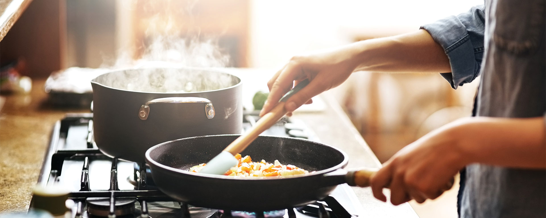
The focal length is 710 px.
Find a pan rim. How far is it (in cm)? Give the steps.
Position in the image: (243, 178)
Edges: (144, 158), (348, 162)
Span in pixels = √((348 − 144)² + (162 − 158)²) = 204 px
Real span ≈ 28.3 cm
Distance from the camera = focal length × real span ÷ span in pixels = 710 × 28.3 ÷ 204 = 98.5 cm
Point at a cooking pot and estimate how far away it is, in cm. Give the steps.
Position in the image: (162, 108)
Edges: (93, 117), (241, 95)
Span in pixels = √((241 − 93)² + (117 − 95)²) = 150 px
Real span ≈ 23.9 cm
Distance from the camera = focal length × real span ÷ span in pixels = 710 × 23.9 ÷ 150 = 113.1 cm
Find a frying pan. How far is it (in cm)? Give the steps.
Position in the image: (250, 188)
Edges: (150, 169), (370, 174)
Span in pixels = √((370 − 150)² + (174 − 169)²) = 220 px
Real span ≈ 29.8 cm
Distance from the camera = focal length × real span ÷ span in pixels = 710 × 29.8 ÷ 220 = 96.2 cm
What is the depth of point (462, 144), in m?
0.854
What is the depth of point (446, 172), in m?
0.871
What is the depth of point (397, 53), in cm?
115.1
